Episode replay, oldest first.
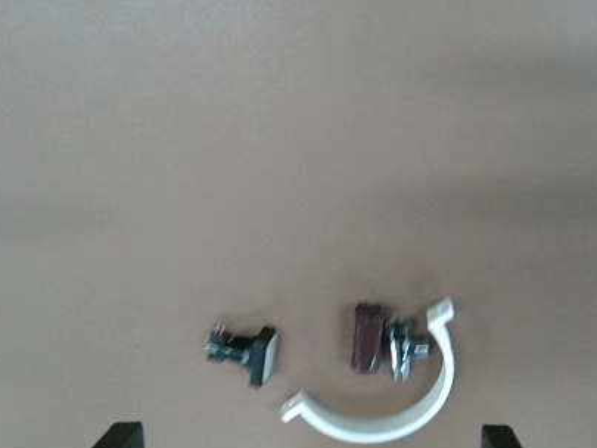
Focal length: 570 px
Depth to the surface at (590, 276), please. About 19.6 inches
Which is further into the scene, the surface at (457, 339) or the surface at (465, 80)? The surface at (457, 339)
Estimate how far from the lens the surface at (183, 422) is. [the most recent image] About 23.3 inches
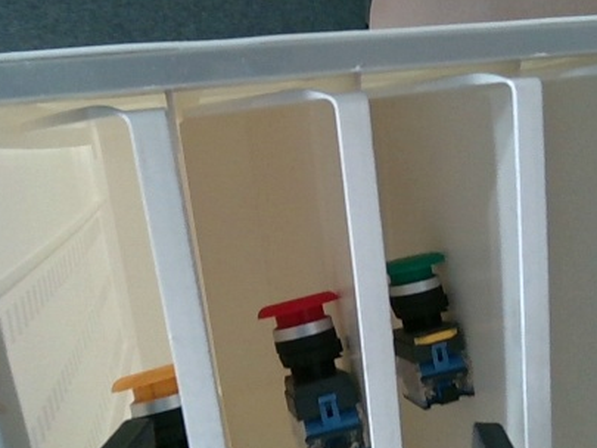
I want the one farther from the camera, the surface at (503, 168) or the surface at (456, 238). The surface at (456, 238)
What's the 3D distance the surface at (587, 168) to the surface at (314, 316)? About 5.7 inches
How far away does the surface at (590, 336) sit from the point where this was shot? About 11.1 inches
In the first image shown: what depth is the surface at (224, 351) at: About 21.3 inches
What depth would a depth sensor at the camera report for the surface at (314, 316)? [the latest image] About 10.3 inches
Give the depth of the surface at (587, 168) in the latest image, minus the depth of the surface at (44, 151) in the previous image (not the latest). -10.0 inches
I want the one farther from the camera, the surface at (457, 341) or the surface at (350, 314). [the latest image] The surface at (457, 341)
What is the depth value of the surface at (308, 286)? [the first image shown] About 20.8 inches
